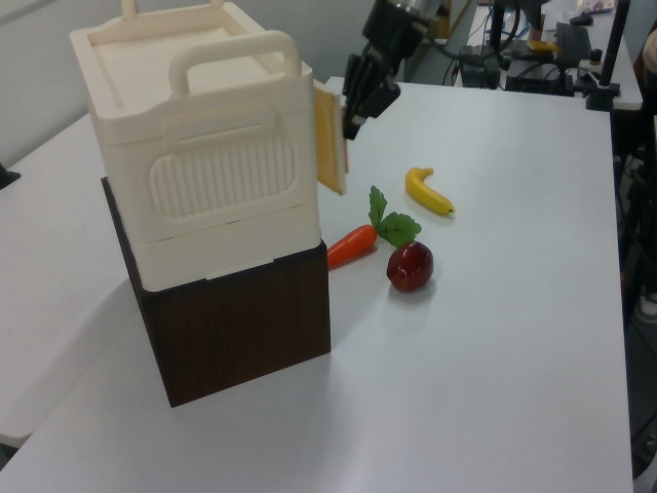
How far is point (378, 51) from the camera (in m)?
0.80
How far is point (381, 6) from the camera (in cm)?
76.8
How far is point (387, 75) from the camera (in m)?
0.78
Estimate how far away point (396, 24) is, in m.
0.76
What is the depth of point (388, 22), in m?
0.76
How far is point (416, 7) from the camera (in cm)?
74.6
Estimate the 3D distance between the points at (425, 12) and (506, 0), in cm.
11.6
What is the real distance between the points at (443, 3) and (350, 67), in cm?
15.7
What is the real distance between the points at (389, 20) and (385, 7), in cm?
1.6
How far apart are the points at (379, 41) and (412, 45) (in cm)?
4.2
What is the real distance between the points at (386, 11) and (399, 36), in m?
0.03
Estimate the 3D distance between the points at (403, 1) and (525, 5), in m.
0.14
